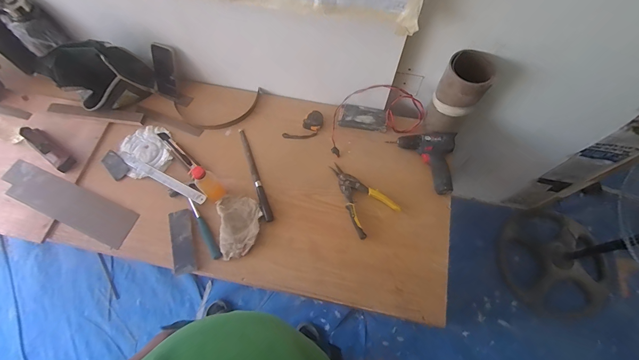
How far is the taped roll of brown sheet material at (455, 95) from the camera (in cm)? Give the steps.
Edge pixels: (480, 51), (440, 132)
Real size ≈ 25.2 cm
Size in pixels = √((480 − 440)² + (132 − 51)²) = 90 px
Focal length ≈ 310 px
Depth = focal length × real size ÷ size in pixels = 310 × 25.2 ÷ 90 = 86.8 cm
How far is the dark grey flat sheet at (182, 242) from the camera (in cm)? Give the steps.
Edge pixels: (180, 210), (185, 274)
Real size ≈ 17.5 cm
Size in pixels = √((185 − 180)² + (274 − 210)²) = 64 px
Depth = focal length × real size ÷ size in pixels = 310 × 17.5 ÷ 64 = 84.8 cm
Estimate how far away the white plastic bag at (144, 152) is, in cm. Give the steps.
Edge pixels: (119, 151), (169, 151)
Real size ≈ 15.6 cm
Size in pixels = 169 − 119 = 50 px
Depth = focal length × real size ÷ size in pixels = 310 × 15.6 ÷ 50 = 96.7 cm
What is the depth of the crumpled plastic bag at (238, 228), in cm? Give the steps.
Edge pixels: (238, 196), (238, 258)
Real size ≈ 17.2 cm
Size in pixels = 258 − 196 = 62 px
Depth = focal length × real size ÷ size in pixels = 310 × 17.2 ÷ 62 = 86.0 cm
